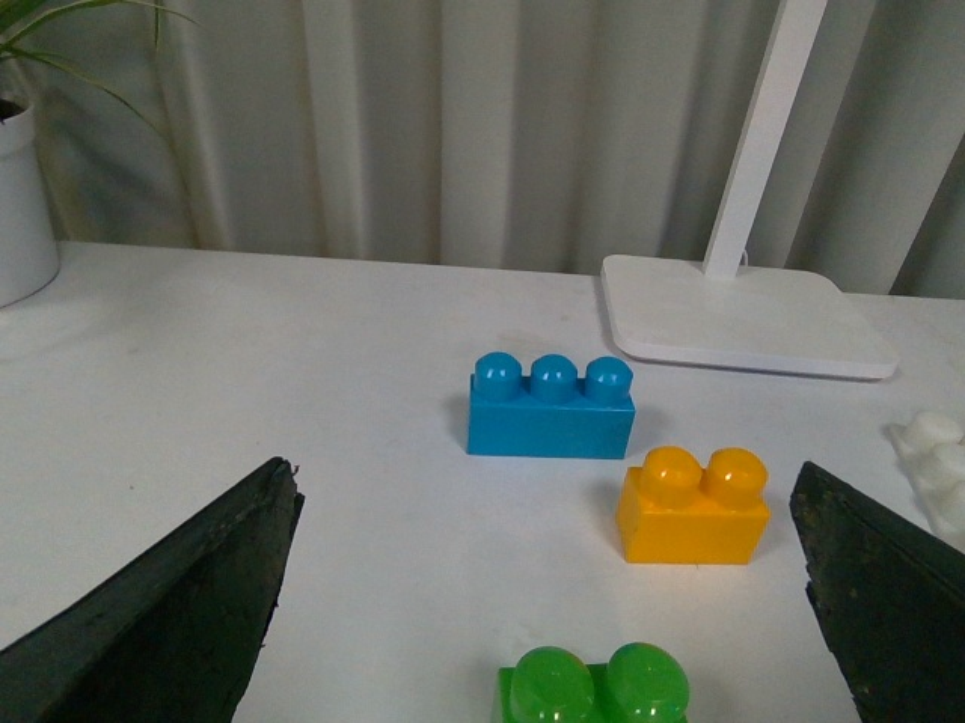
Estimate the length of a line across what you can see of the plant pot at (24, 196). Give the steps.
Real span ≈ 14.9 cm
Opposite edges: (30, 104), (30, 295)
Apparent span = 295 - 104 = 191 px
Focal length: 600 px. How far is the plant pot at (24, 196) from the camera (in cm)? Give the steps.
Depth = focal length · real span / apparent span = 600 · 14.9 / 191 = 46.8 cm
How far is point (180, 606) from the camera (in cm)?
6.9
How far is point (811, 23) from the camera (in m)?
0.432
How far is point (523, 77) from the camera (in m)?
0.549
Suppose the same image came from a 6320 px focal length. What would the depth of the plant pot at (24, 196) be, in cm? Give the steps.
Depth = focal length · real span / apparent span = 6320 · 14.9 / 191 = 493.0 cm
